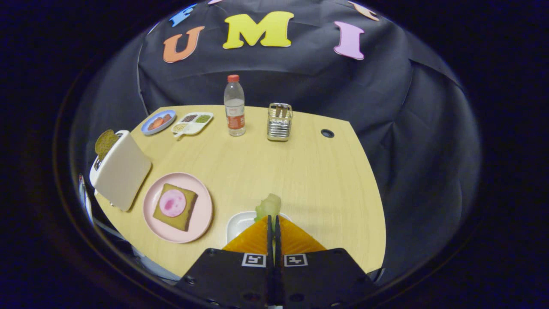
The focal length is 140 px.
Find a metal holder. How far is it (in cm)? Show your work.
Pixel: (279, 122)
Edge pixels: (267, 121), (291, 123)
Span in the image = sqrt((291 - 267)^2 + (123 - 121)^2) = 24 px
Real span ≈ 7.3 cm
Depth = focal length * real span / span in the image = 140 * 7.3 / 24 = 42.6 cm
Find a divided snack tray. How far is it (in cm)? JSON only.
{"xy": [192, 122], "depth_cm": 47.3}
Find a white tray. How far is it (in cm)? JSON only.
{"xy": [238, 224], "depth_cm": 24.6}
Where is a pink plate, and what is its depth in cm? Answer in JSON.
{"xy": [202, 214], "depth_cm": 24.2}
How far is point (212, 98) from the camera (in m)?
0.694
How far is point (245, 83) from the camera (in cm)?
63.7
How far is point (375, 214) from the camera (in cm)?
26.6
